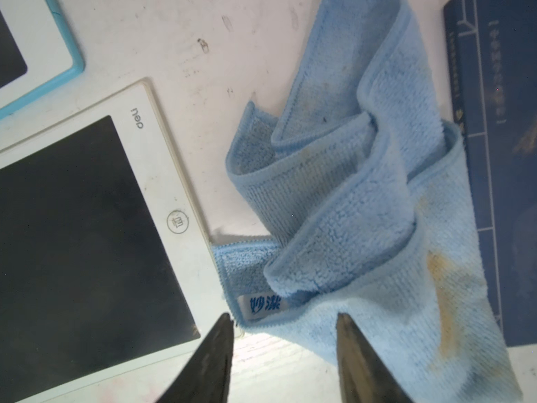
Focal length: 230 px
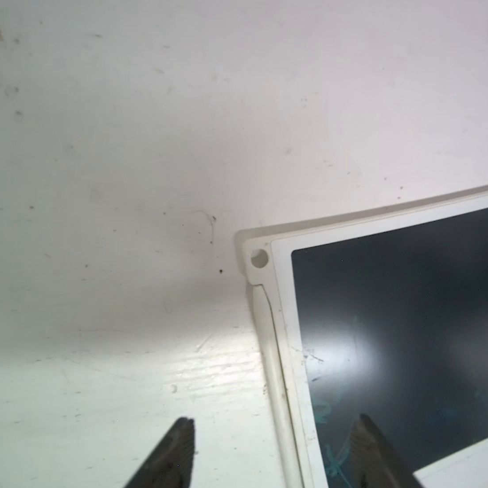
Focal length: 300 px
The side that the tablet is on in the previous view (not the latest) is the left.
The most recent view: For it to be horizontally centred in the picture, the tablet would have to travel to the left.
